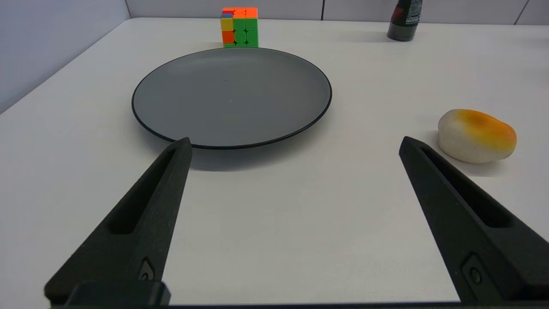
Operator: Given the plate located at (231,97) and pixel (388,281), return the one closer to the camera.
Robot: pixel (388,281)
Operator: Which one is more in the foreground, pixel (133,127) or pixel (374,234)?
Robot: pixel (374,234)
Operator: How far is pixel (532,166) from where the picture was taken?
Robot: roughly 0.260 m
